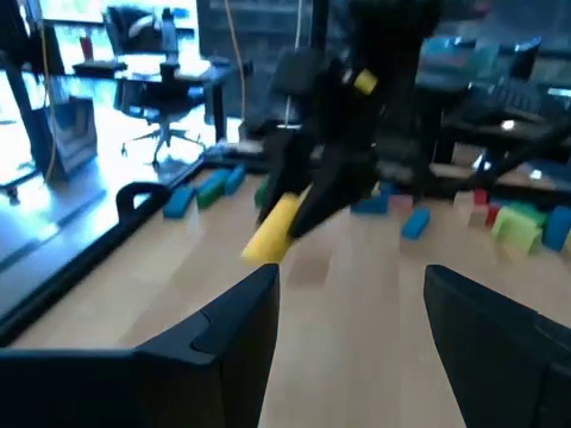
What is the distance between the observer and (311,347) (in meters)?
0.386

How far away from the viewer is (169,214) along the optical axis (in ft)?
1.961

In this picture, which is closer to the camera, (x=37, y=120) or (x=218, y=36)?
(x=37, y=120)

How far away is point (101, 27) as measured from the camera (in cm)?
313.8

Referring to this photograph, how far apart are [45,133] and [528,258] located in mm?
2772

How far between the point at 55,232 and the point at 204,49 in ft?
6.328

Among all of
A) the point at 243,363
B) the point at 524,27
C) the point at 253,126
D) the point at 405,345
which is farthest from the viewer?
the point at 524,27

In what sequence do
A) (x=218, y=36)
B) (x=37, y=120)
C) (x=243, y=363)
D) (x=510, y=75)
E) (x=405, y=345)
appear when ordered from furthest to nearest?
1. (x=218, y=36)
2. (x=37, y=120)
3. (x=510, y=75)
4. (x=405, y=345)
5. (x=243, y=363)

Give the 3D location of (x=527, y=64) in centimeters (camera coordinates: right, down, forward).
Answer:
(141.9, -87.6, 216.6)

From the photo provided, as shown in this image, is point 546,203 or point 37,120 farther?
point 37,120

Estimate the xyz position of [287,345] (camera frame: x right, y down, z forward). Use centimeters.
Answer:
(0.2, 13.3, 38.7)

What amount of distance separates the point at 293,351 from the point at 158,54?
2.557 m

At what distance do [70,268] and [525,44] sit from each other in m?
2.534

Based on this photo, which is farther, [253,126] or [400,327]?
[400,327]

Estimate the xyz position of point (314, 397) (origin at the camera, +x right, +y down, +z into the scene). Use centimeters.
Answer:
(2.6, 16.3, 33.6)

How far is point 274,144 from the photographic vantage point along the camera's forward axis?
33.1 cm

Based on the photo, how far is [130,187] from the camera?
61.6cm

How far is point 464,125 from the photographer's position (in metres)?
0.881

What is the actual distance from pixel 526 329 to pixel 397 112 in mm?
280

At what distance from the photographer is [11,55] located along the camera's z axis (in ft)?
6.372

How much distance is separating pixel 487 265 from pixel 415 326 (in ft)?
0.570

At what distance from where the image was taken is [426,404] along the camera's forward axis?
0.329 m

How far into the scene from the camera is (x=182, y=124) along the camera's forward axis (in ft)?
10.334
